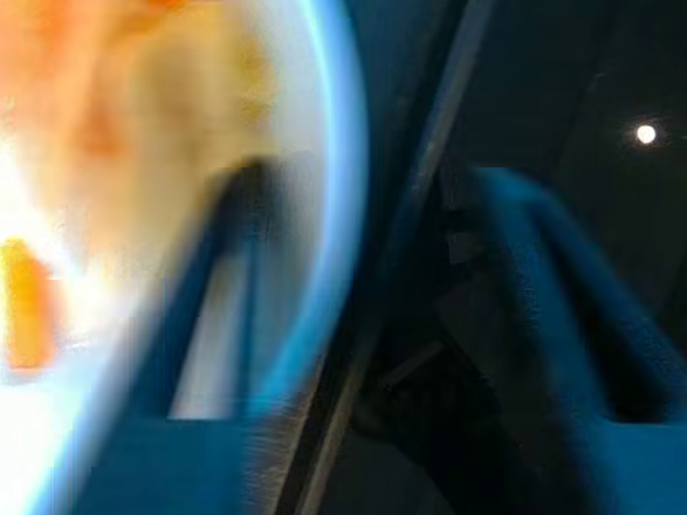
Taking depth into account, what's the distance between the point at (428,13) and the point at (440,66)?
Approx. 0.4 inches.
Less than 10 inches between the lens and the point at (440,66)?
Yep.
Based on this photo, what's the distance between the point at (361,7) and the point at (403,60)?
Approx. 0.5 inches.
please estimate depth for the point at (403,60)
Approx. 5.8 inches.
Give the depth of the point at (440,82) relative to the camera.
Approx. 5.9 inches.
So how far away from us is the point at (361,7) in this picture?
Approx. 5.7 inches.
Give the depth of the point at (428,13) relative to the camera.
Approx. 5.7 inches.
